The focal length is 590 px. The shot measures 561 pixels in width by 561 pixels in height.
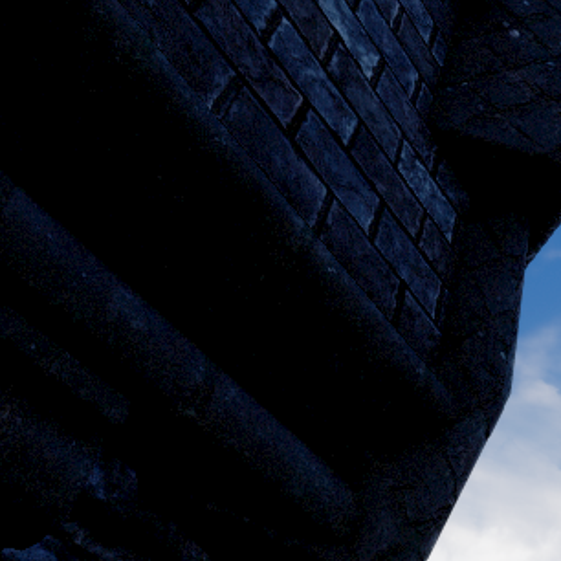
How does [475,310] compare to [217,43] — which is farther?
[475,310]

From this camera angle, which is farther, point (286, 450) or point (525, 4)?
point (525, 4)

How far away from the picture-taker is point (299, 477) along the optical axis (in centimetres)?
134

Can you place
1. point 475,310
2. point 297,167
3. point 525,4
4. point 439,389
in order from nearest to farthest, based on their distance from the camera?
point 297,167 → point 439,389 → point 475,310 → point 525,4

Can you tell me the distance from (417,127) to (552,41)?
83 cm

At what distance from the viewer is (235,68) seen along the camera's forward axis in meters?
1.31

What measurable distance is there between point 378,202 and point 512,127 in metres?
0.66

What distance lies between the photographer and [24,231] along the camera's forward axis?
3.05ft

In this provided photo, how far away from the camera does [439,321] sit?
1818 mm

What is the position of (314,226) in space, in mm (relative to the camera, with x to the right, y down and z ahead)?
(76, -131, 1434)

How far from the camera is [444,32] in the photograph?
2.26m

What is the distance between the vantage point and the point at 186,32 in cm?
121

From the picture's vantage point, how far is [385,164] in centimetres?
175

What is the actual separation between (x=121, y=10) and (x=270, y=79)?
468mm

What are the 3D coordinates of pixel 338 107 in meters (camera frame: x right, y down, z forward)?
(0.15, -0.47, 1.61)

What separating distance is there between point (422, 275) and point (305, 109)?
63cm

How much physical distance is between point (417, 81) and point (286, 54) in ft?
2.28

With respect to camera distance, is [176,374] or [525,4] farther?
[525,4]

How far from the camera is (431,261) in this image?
185 centimetres

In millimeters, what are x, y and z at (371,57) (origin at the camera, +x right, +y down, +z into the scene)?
(266, -674, 1799)

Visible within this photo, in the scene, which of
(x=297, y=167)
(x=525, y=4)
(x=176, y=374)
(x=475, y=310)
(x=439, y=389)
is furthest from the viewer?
(x=525, y=4)

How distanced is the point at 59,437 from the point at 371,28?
1499mm

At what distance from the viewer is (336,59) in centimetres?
165
